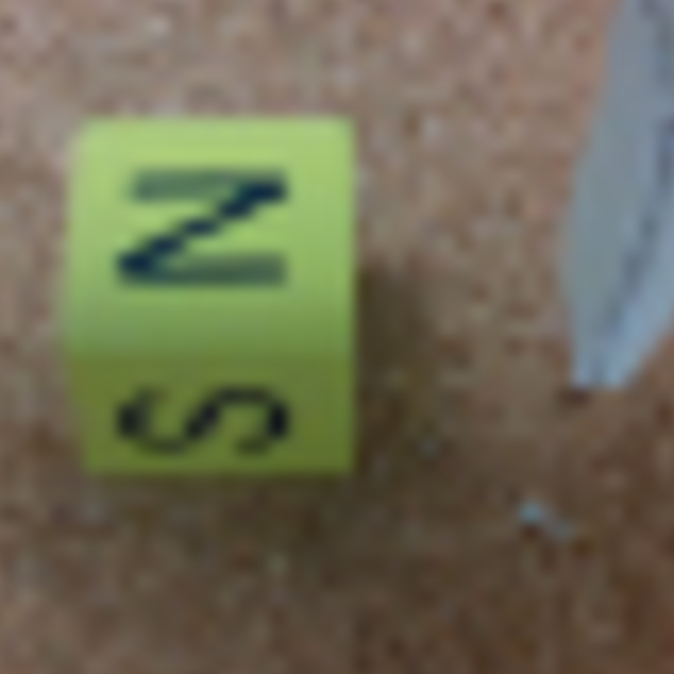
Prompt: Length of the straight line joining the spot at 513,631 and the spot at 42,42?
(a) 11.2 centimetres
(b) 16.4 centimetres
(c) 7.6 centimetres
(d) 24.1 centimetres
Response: (a) 11.2 centimetres

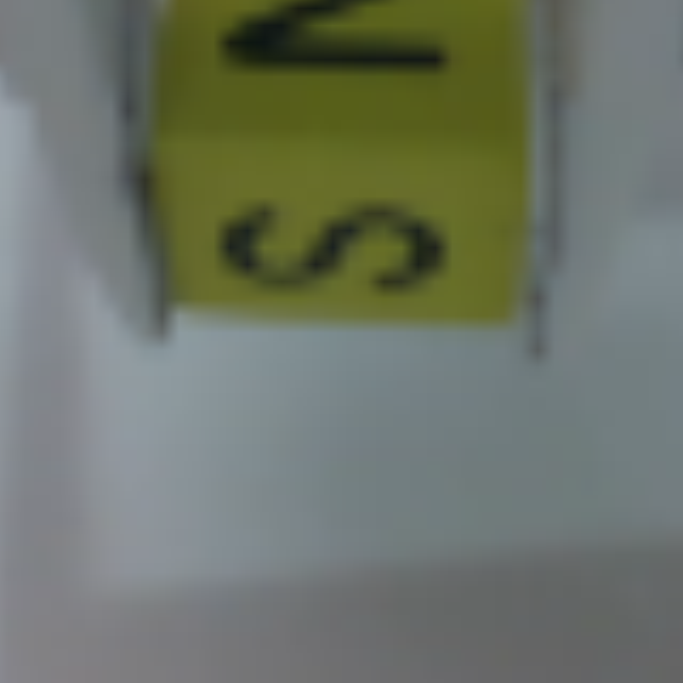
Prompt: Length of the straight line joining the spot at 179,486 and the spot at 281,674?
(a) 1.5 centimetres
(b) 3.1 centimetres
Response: (b) 3.1 centimetres

